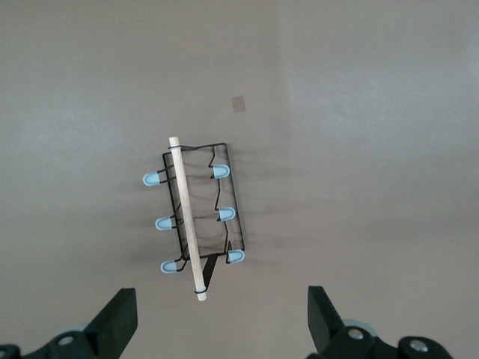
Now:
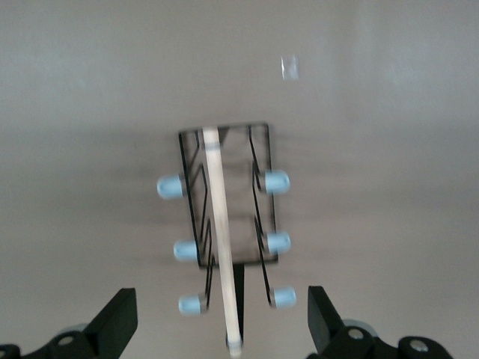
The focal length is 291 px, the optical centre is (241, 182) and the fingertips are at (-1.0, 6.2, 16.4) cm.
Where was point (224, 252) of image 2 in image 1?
[188, 220]
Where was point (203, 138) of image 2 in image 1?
[169, 142]
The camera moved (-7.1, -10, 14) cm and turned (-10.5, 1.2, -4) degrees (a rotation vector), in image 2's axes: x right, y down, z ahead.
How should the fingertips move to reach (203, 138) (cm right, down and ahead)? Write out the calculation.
In image 1: (169, 142)
Lens distortion: small
Corrected for the turn = (169, 142) rotated by (10.5, -1.2, 4) degrees = (164, 80)
Parallax in y = 80 - 138 = -58 px
Pixels from centre = 80 - 182 = -102 px
Depth = (focal length * move down - pixels from centre * move ahead) / parallax = (291 * (-10) - (-102) * 14) / (-58) = (-2910 - (-1428)) / (-58) = -1482 / (-58) = 25.6 cm
Right of the camera = (x - centre x) * depth / focal length = (203 - 241) * 25.6 / 291 = -3.3 cm
Down from the camera = (y - centre y) * depth / focal length = (138 - 182) * 25.6 / 291 = -3.9 cm
From the fingertips = (right, down, depth) - fingertips = (-3.3, -3.9, 25.6) - (-1.0, 6.2, 16.4) = (-2.3, -10.1, 9.2) cm
Would closing now pinch that exact spot? no
